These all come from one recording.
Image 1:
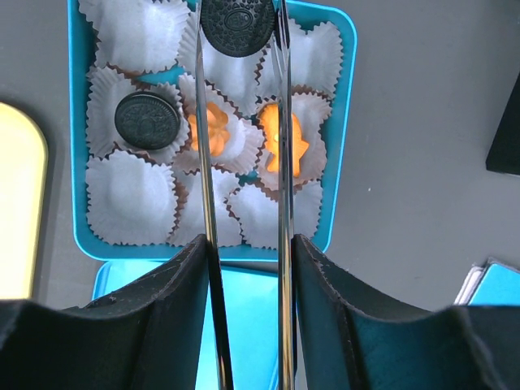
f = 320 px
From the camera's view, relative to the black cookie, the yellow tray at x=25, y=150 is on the left.
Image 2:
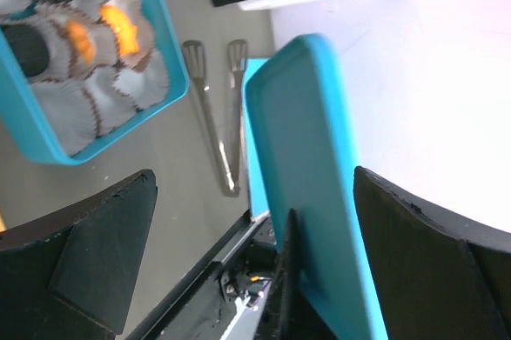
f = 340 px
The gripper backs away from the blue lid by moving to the left.
